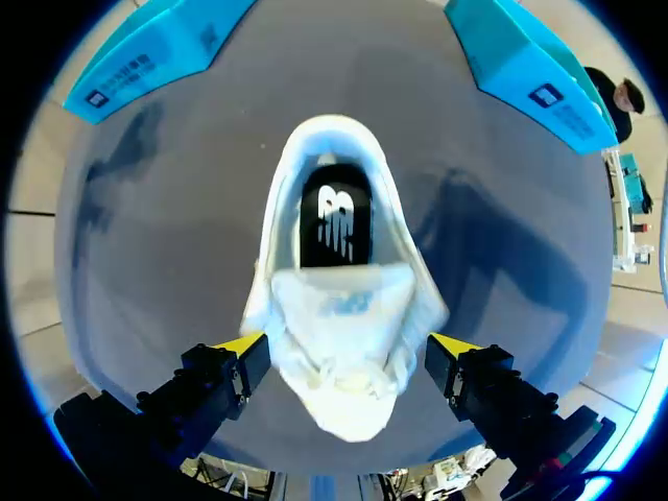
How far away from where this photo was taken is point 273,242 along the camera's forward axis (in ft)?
0.405

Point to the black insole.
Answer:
(335, 225)

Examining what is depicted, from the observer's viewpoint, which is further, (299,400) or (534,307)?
(534,307)

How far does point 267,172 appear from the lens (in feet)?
0.666

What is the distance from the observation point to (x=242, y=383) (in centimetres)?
7.1

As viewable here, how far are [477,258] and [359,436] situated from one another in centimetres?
23.5

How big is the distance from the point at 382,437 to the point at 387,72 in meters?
0.498

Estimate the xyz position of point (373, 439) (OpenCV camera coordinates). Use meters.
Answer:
(0.035, 0.261, 0.232)

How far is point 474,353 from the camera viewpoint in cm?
7.4

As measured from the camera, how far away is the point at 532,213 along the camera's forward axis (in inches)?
9.36

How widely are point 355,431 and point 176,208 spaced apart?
30.3 centimetres

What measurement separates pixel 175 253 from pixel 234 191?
103 mm

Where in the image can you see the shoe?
(343,377)

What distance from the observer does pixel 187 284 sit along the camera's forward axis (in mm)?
200

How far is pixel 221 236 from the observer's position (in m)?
0.202

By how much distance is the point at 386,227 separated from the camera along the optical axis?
0.451ft

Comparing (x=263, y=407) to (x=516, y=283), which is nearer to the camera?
(x=263, y=407)

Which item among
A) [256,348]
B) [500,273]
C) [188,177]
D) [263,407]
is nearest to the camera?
[256,348]

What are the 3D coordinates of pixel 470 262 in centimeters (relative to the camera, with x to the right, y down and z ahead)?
(14.2, 0.7, 22.9)
